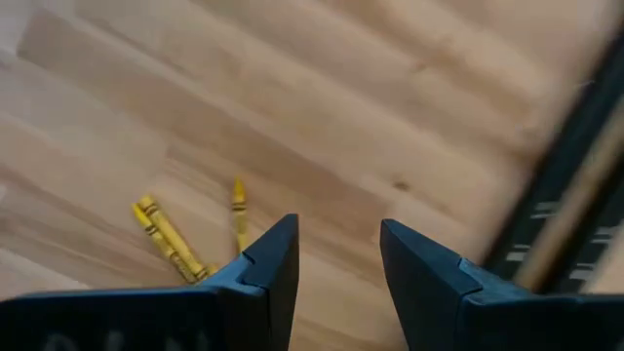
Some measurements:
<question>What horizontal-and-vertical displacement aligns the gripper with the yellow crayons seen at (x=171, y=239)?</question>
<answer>4.8 inches left / 2.8 inches down</answer>
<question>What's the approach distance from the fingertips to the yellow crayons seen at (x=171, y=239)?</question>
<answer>4.3 inches</answer>
